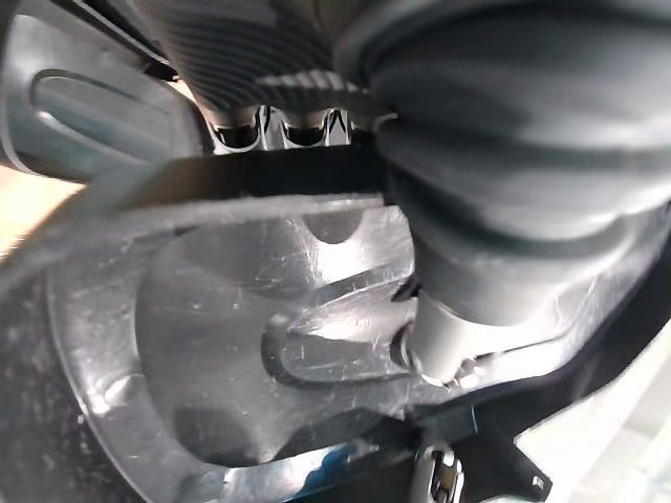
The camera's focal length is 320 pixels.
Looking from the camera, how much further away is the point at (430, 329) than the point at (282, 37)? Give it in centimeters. 3.9 centimetres
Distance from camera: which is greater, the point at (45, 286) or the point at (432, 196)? the point at (45, 286)
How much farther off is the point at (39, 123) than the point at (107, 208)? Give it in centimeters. 19.8 centimetres
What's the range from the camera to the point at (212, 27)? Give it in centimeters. 6.8 centimetres
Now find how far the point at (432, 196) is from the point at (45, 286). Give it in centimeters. 14.8 centimetres
